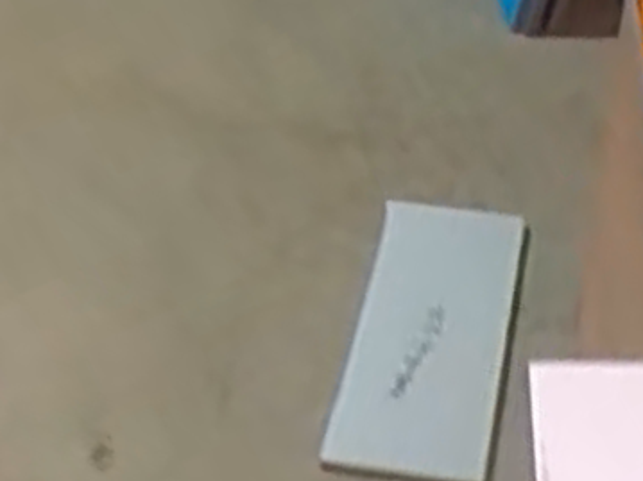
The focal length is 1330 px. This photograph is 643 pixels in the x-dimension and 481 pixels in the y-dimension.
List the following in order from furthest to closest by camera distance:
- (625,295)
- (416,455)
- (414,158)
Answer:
(414,158) → (625,295) → (416,455)

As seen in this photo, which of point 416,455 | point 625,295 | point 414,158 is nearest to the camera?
point 416,455

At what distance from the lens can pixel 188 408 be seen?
1.726 m

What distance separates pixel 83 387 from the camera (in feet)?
5.733

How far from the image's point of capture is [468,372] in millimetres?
1705

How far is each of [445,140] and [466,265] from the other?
0.301m

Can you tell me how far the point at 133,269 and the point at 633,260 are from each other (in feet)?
2.276

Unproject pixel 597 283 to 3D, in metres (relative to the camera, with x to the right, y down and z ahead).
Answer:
(0.389, 0.061, 1.849)

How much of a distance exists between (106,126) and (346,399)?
1.849ft

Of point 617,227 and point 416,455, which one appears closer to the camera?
point 416,455

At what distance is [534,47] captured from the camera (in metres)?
2.145

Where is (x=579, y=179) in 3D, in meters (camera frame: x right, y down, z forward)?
(0.387, -0.091, 1.964)

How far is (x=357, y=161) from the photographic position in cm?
199.0

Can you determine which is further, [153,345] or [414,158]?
[414,158]

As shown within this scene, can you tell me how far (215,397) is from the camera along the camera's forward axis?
5.690 ft

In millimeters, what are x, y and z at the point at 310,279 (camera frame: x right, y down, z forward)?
(-13, 53, 1831)

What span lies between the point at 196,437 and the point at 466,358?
356 millimetres

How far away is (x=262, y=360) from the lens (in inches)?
69.42

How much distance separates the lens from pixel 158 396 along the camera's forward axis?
174.2cm

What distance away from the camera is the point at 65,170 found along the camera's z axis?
1.905 meters

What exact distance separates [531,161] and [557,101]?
11.7 centimetres

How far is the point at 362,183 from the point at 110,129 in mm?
374
